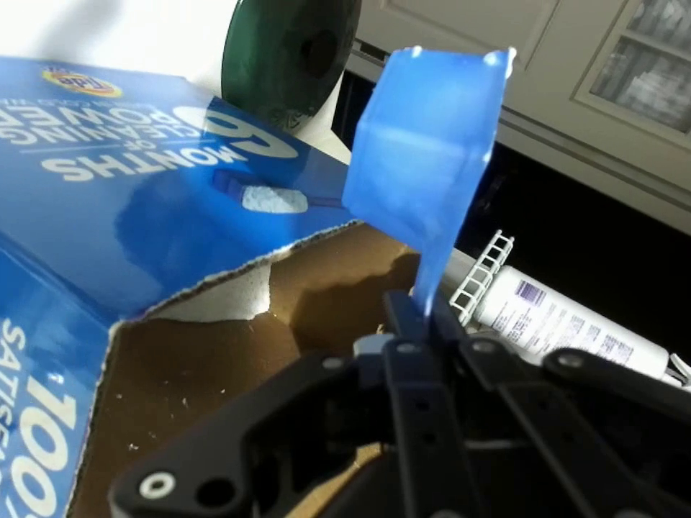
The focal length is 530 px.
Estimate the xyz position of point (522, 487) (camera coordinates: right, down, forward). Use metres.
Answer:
(0.029, 0.037, 0.087)

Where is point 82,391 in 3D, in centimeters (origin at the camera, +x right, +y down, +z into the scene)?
(-7.9, 4.0, 15.5)

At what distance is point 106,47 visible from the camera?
1.240ft

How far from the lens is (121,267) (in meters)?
0.168

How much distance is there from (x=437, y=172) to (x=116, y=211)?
122 mm

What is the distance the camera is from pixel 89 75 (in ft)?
1.127

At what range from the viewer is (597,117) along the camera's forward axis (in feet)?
5.403

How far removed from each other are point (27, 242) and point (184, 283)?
0.163 ft

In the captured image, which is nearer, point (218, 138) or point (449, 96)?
point (449, 96)

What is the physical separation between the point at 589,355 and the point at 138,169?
0.199 metres

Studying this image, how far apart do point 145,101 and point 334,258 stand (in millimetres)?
190

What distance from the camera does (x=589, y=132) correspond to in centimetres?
167.7

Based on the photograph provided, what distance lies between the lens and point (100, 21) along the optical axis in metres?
0.363

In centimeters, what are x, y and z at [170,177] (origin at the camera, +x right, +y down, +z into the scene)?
(-8.2, -3.8, 24.4)

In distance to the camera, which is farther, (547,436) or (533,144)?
(533,144)

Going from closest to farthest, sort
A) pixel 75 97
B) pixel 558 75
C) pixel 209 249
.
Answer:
pixel 209 249 → pixel 75 97 → pixel 558 75

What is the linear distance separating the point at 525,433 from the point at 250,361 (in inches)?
13.66

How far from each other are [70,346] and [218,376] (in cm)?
24.5

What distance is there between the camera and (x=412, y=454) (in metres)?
0.085

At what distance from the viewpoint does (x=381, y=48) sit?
182.5cm

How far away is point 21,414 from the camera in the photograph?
171mm

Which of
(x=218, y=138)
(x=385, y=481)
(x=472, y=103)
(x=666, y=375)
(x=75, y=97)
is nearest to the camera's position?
(x=385, y=481)

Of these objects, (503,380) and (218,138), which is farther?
(218,138)
